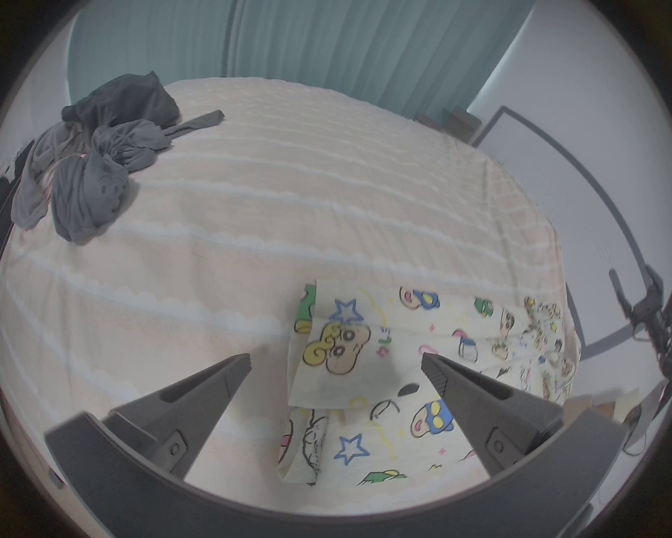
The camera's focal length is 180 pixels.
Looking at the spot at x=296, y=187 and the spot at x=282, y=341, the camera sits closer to the spot at x=282, y=341.
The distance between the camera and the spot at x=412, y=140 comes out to 0.554 metres.
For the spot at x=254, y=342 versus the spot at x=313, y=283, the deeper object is the spot at x=313, y=283.
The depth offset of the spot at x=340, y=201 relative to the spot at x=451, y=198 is -0.132 metres.
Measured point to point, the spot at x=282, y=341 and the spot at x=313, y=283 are 0.058 metres apart.
